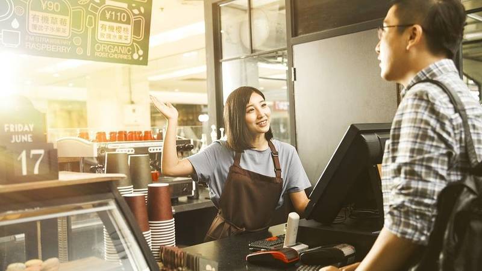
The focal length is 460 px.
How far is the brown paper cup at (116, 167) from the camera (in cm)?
194.4
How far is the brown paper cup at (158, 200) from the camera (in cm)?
168.2
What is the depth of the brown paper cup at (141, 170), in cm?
208.4
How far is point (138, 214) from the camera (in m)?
1.586
